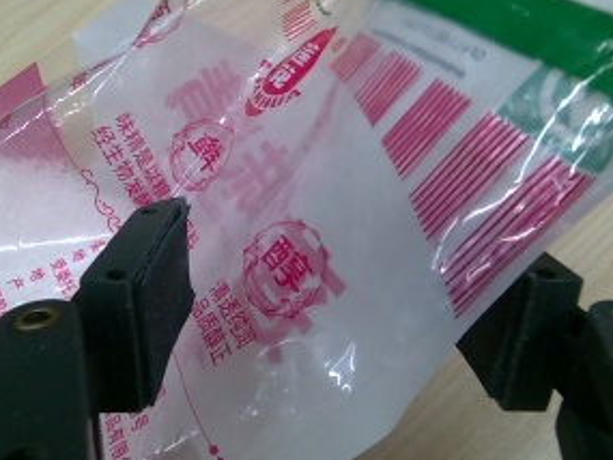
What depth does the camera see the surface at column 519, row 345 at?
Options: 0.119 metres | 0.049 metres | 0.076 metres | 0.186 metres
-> 0.076 metres
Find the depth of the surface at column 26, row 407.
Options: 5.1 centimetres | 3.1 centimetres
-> 5.1 centimetres
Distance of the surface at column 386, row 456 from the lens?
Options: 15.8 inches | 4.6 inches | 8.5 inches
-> 4.6 inches
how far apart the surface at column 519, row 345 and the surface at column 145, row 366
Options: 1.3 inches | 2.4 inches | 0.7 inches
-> 2.4 inches
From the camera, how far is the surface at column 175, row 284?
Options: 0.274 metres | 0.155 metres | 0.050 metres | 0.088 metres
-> 0.088 metres
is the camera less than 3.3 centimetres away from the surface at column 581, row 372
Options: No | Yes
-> No
